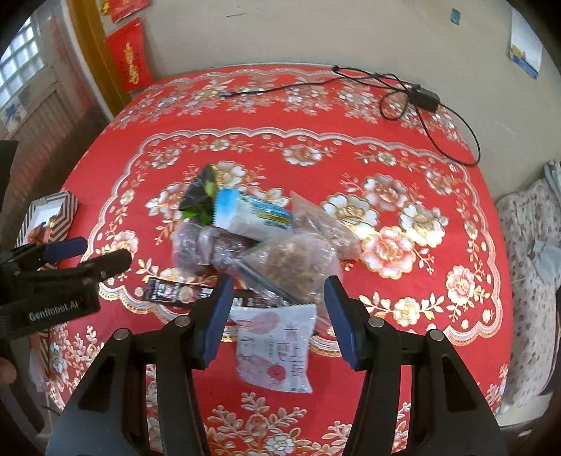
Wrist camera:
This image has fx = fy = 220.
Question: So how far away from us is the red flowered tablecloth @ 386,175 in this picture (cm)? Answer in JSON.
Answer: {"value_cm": 24.1}

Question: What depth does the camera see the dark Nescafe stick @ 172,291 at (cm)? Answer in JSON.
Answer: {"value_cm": 17.8}

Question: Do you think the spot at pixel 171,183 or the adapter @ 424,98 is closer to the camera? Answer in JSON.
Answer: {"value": "spot at pixel 171,183"}

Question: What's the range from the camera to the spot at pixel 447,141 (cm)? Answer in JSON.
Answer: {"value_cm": 27.6}

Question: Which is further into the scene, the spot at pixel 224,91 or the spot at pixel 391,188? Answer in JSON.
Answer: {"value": "spot at pixel 224,91"}

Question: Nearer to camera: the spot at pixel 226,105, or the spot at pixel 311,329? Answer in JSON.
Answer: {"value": "spot at pixel 311,329"}

